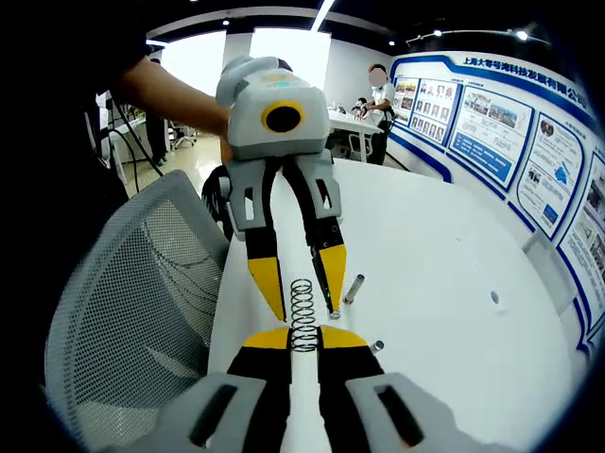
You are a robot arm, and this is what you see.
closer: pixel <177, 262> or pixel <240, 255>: pixel <177, 262>
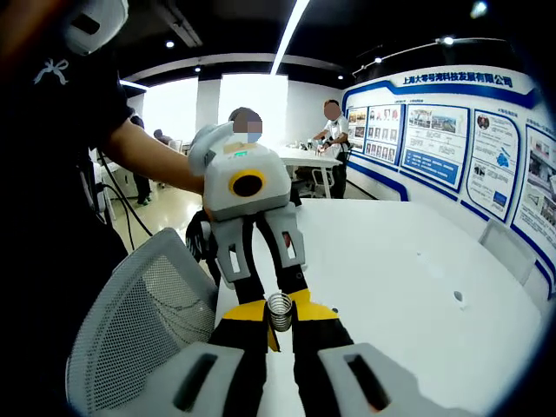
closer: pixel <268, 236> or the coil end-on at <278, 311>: the coil end-on at <278, 311>
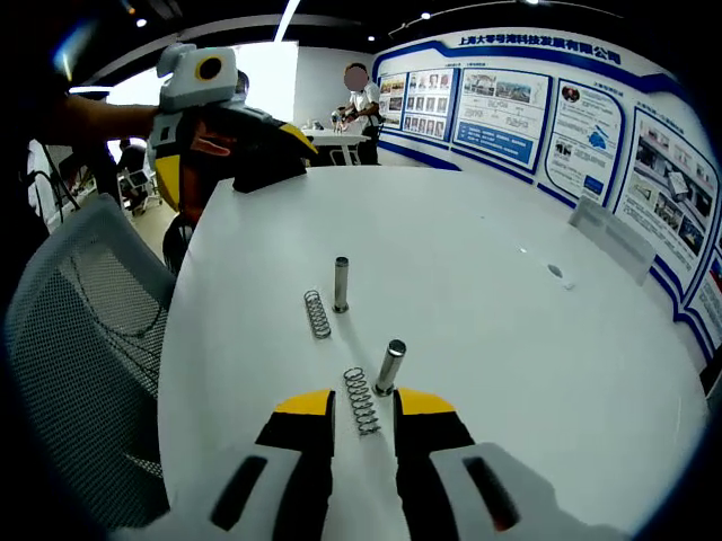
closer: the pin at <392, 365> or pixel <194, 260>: the pin at <392, 365>
